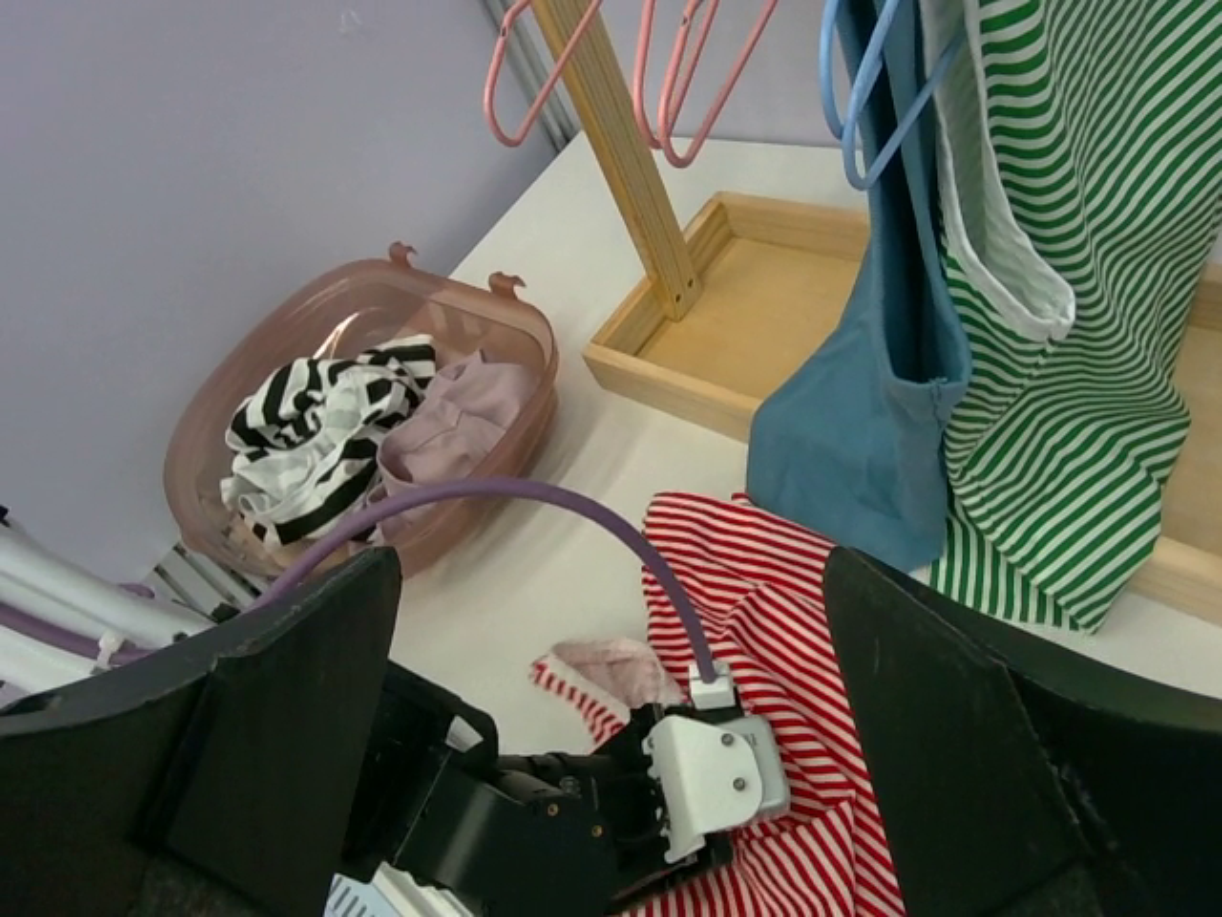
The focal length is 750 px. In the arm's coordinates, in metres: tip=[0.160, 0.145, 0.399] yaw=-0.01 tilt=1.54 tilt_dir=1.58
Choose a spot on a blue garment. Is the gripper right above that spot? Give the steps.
Blue garment: at (846, 440)
Going straight down, the gripper lands at: (853, 868)
Error right in the picture: about 0.050 m
Error up in the picture: about 0.274 m
Picture right, in the arm's axes = (cos(yaw), sin(yaw)) = (cos(-0.01), sin(-0.01)) = (1.000, -0.010)
Picture up, in the arm's axes = (-sin(yaw), cos(yaw)) = (0.010, 1.000)
Move = error right * picture right + error up * picture up = 0.050 * (1.000, -0.010) + 0.274 * (0.010, 1.000) = (0.053, 0.274) m
Goal = tip + move = (0.160, 0.145) + (0.053, 0.274) = (0.213, 0.419) m
Length of the move = sqrt(0.053^2 + 0.274^2) = 0.279 m
Lined up (within 0.02 m)? 0.279 >= 0.02, so no
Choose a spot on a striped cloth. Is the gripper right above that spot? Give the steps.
Striped cloth: at (749, 564)
Going straight down, the gripper lands at: (853, 868)
Error right in the picture: about -0.038 m
Error up in the picture: about 0.207 m
Picture right, in the arm's axes = (cos(yaw), sin(yaw)) = (cos(-0.01), sin(-0.01)) = (1.000, -0.010)
Picture up, in the arm's axes = (-sin(yaw), cos(yaw)) = (0.010, 1.000)
Move = error right * picture right + error up * picture up = -0.038 * (1.000, -0.010) + 0.207 * (0.010, 1.000) = (-0.036, 0.207) m
Goal = tip + move = (0.160, 0.145) + (-0.036, 0.207) = (0.124, 0.352) m
Length of the move = sqrt((-0.036)^2 + 0.207^2) = 0.210 m
Lined up (within 0.02 m)? 0.210 >= 0.02, so no
